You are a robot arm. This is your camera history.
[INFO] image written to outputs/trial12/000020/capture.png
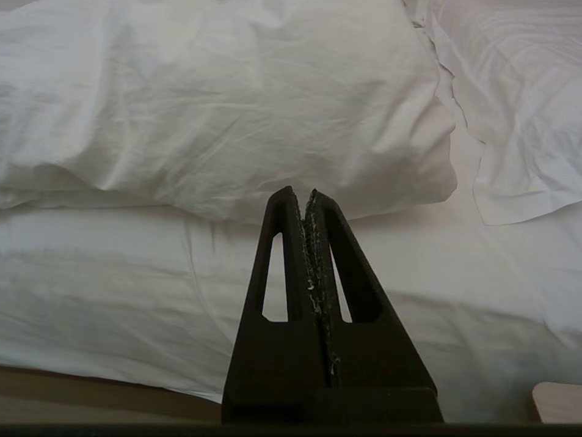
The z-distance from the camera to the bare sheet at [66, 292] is 17.6 inches.
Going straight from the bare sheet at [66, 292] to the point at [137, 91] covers 10.5 inches.
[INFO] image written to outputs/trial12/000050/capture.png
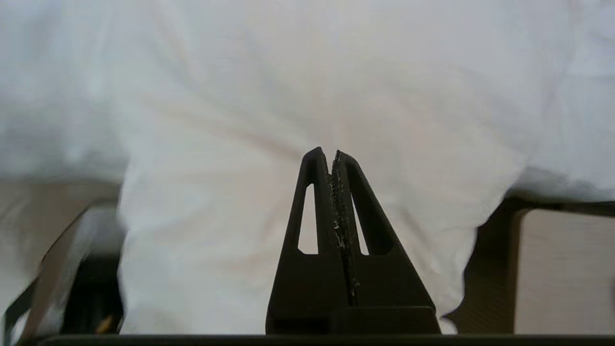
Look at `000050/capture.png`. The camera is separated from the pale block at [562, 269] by 14.7 inches.
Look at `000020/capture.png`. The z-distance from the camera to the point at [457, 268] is 15.9 inches.
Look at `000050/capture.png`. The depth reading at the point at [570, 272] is 14.7 inches.
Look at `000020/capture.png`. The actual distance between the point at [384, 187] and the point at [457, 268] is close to 5.5 inches.
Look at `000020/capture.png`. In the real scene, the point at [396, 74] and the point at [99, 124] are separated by 9.9 inches, point to point.
